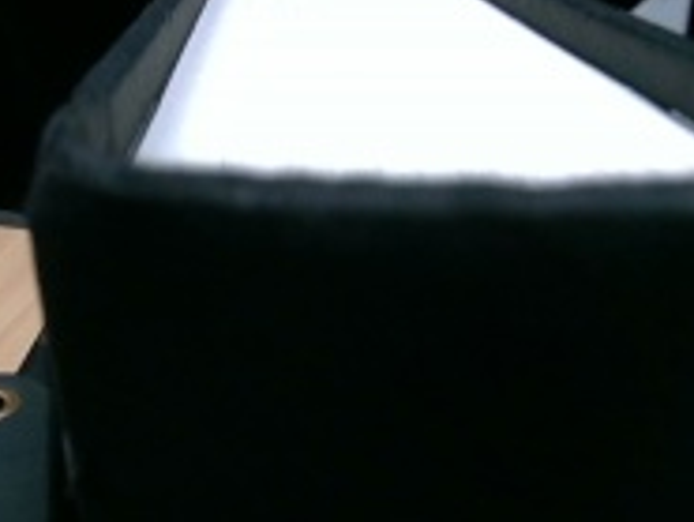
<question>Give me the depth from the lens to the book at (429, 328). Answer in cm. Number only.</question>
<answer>4.7</answer>
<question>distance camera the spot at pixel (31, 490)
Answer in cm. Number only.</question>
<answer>6.6</answer>
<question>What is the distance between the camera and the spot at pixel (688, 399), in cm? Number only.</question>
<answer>5.0</answer>
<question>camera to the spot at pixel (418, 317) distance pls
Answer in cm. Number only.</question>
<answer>4.7</answer>
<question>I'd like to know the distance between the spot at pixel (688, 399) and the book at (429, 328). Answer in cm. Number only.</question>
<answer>1.6</answer>
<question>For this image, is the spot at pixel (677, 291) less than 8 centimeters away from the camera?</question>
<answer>yes</answer>
